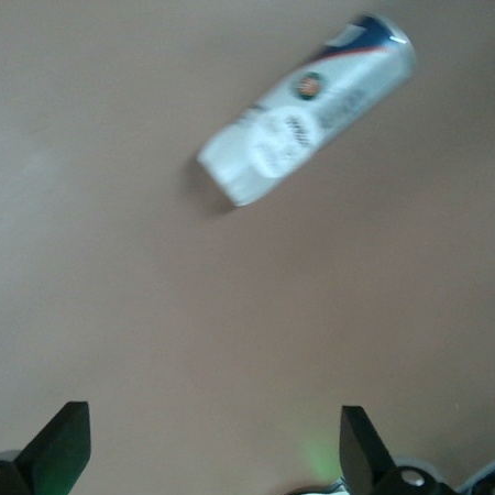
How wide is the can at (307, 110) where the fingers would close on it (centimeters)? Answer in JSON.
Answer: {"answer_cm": 7.4}
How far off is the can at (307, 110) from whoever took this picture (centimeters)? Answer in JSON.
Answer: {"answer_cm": 39.4}
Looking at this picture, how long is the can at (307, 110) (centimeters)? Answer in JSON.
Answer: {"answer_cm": 22.0}
